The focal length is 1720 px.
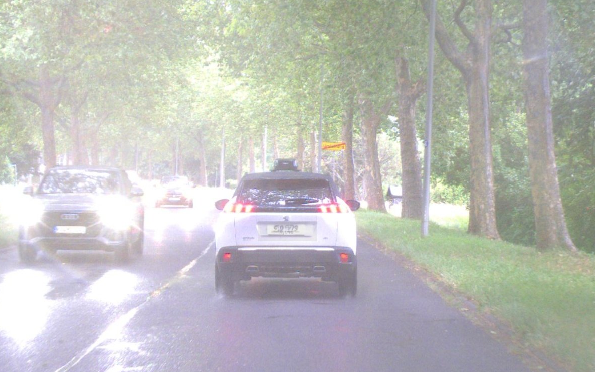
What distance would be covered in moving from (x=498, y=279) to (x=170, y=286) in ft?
13.9

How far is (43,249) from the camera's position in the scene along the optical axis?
97.3 ft

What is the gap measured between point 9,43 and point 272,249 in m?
49.9

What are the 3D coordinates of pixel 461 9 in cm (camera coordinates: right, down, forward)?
(450, -481, 4692)

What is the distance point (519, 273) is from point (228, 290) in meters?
4.64

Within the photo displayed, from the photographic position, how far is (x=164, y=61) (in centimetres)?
7886

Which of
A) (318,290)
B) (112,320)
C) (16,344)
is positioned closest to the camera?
(16,344)

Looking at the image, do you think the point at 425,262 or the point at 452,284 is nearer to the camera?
the point at 452,284

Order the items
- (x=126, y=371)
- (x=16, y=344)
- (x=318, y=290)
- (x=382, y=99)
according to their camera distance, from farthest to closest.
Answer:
1. (x=382, y=99)
2. (x=318, y=290)
3. (x=16, y=344)
4. (x=126, y=371)

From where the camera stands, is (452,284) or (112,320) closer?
(112,320)

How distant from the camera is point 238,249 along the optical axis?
20277 millimetres

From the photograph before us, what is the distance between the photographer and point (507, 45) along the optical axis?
138 ft

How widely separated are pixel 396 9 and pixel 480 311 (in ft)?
97.2

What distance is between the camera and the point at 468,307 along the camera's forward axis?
19334 millimetres

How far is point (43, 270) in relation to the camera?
2492 centimetres

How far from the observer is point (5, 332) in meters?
15.5

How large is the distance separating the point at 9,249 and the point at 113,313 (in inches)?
563

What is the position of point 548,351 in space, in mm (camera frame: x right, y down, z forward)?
(2102, 1382, 14327)

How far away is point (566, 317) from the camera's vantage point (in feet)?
51.8

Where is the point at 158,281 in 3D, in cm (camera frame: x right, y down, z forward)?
(-187, 127, 2312)

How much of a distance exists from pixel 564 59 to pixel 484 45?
5503mm

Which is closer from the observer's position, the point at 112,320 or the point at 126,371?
the point at 126,371

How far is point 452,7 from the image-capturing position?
1642 inches
